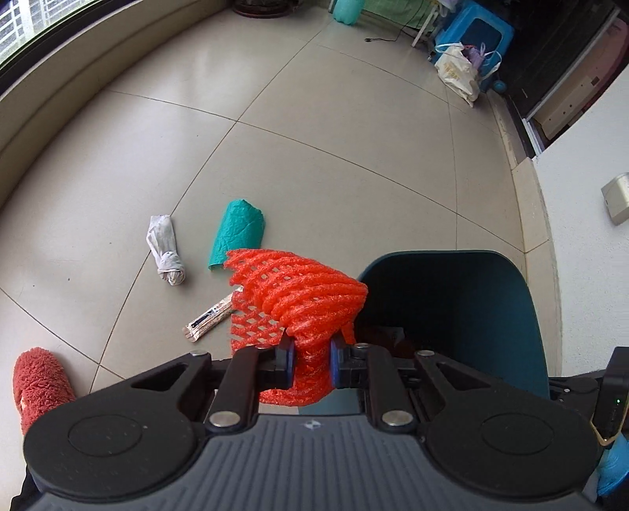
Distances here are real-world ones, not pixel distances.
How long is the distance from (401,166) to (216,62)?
2.236 feet

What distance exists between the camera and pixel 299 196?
617 mm

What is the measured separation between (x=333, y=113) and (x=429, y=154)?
0.31m

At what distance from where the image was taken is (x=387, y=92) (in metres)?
0.90

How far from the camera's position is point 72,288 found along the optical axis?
419 millimetres

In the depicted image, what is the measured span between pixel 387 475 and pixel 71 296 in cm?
59.8

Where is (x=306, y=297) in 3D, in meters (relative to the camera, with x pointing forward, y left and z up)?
(0.126, 0.003, -0.015)

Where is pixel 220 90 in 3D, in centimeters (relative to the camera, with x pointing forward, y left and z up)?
(70.9, 26.4, 48.5)

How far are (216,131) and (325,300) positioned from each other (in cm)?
65.9

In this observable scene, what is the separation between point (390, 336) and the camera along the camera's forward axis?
44.2cm

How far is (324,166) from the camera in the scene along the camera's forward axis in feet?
2.20

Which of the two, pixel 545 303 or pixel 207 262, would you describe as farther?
pixel 545 303

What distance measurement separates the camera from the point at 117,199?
51.1cm

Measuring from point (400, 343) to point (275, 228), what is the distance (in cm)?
31.5

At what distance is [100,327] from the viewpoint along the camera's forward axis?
0.41 m

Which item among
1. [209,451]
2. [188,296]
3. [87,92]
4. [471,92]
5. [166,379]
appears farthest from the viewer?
[471,92]

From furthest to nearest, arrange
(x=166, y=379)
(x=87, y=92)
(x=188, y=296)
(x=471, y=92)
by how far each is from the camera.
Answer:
(x=471, y=92)
(x=87, y=92)
(x=188, y=296)
(x=166, y=379)

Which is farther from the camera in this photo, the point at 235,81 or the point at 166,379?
the point at 235,81

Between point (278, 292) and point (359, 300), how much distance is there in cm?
3.8

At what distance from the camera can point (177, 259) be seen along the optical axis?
1.530 feet

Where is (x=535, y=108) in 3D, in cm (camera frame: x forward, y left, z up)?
(101.2, -111.5, 76.8)

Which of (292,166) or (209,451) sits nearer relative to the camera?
(209,451)

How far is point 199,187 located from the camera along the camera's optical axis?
568 millimetres
